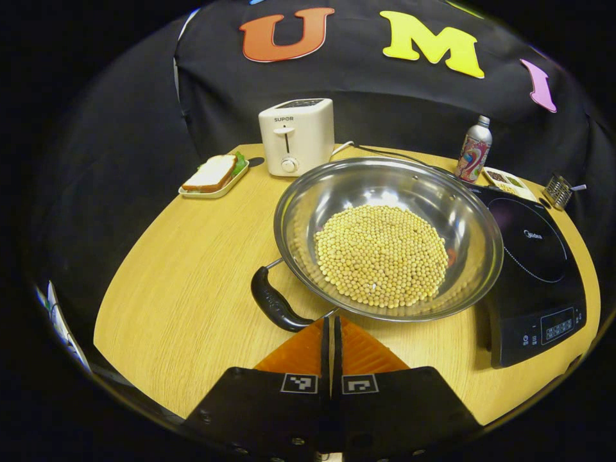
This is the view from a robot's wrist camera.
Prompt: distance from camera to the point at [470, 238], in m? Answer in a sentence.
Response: Its depth is about 0.196 m.

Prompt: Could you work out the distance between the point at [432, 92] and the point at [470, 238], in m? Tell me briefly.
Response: Somewhere around 0.553 m.

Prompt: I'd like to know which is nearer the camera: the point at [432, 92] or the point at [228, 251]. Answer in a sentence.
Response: The point at [228, 251] is closer to the camera.

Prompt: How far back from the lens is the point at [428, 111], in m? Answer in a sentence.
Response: Its depth is about 0.445 m.

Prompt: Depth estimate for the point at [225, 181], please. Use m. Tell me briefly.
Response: 0.379 m.

